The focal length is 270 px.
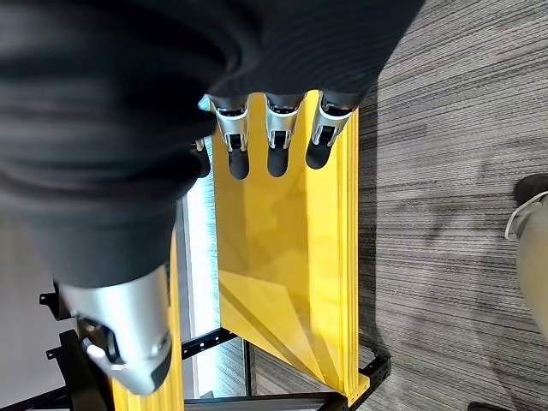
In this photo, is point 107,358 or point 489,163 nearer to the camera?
point 107,358

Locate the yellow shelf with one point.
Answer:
(275, 257)

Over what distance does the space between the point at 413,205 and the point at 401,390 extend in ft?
1.390

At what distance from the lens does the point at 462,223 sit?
0.527 metres

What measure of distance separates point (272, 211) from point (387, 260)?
29.2cm

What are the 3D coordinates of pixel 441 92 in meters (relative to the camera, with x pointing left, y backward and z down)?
(-0.358, -0.537, -0.251)

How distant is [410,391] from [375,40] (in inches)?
29.86

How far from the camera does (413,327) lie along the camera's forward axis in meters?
0.596

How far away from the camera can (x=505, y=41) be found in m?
0.462

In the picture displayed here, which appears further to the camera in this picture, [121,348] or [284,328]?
[284,328]

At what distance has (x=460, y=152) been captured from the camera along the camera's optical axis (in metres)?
0.523

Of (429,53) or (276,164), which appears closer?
(276,164)

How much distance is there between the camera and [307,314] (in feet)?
1.830

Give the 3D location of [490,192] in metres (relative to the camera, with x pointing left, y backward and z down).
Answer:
(-0.420, -0.495, -0.047)

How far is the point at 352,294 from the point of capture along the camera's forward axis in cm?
49.8

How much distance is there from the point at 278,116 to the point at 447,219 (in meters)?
0.543

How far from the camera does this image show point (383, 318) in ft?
2.104

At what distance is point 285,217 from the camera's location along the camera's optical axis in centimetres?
58.4
